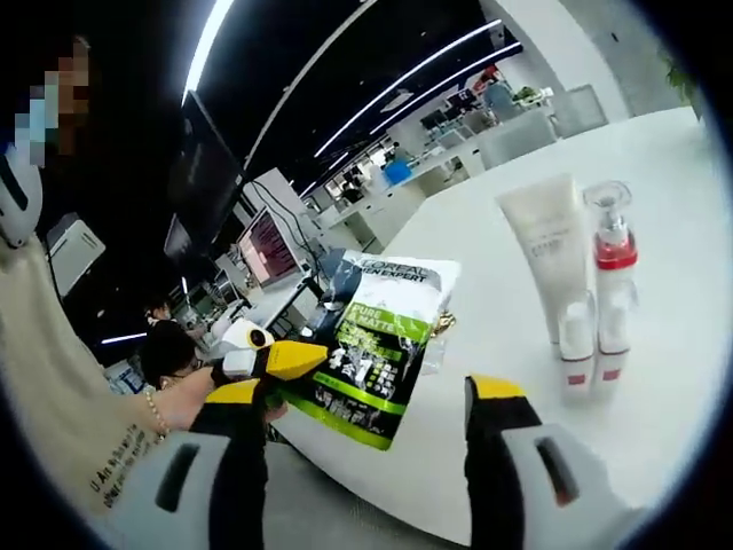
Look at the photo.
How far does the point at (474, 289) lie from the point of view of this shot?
~37.9 cm

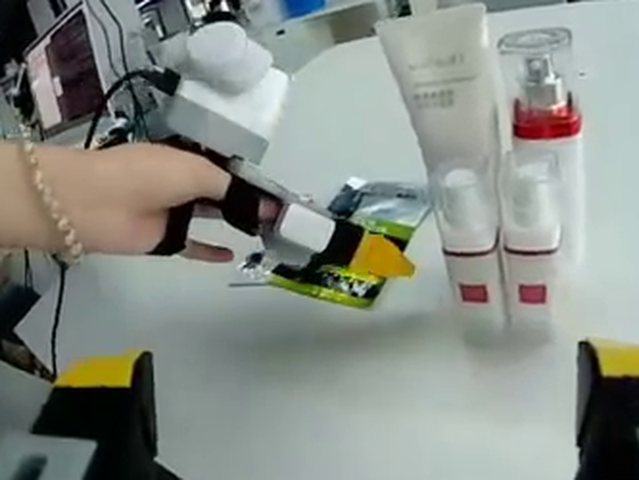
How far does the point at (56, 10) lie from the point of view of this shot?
~58.9 cm

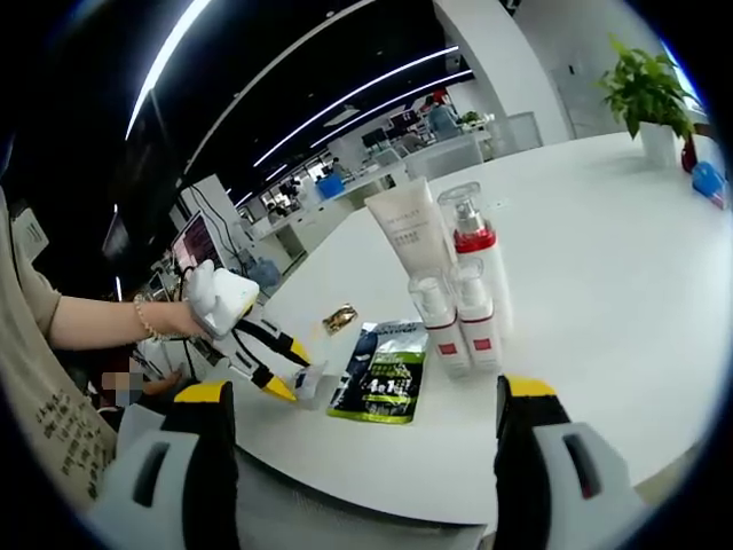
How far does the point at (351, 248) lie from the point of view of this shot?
~76.5 cm

